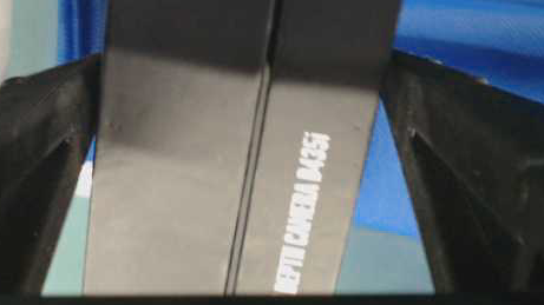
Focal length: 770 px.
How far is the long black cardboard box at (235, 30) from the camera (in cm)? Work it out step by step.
Real size ≈ 5.0 cm
Edges: (108, 19), (391, 44)
Apparent size = sqrt((391 - 108)^2 + (44 - 19)^2) = 284 px
Distance from the camera = focal length * real size / apparent size = 770 * 5.0 / 284 = 13.6 cm
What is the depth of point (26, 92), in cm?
12.1
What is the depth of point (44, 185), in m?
0.128
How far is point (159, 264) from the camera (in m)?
0.156
